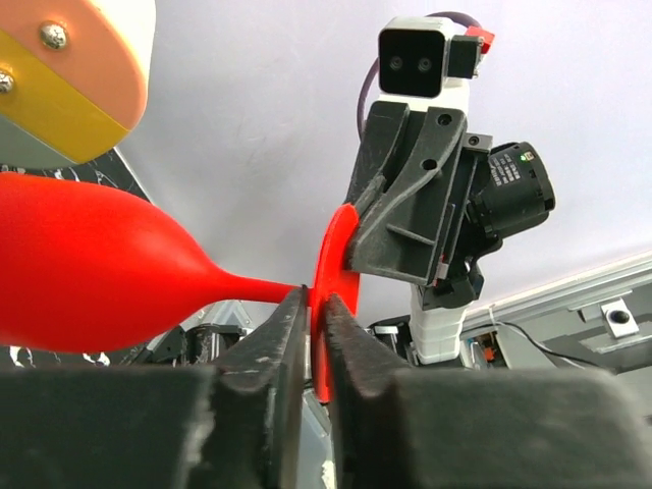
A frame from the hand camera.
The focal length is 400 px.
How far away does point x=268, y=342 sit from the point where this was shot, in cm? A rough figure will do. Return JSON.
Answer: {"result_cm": 9}
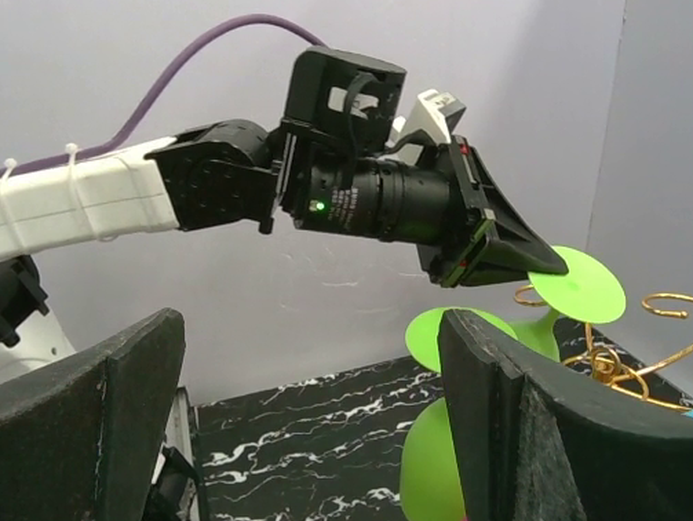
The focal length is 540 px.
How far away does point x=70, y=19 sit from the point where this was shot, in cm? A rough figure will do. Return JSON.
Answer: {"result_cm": 61}
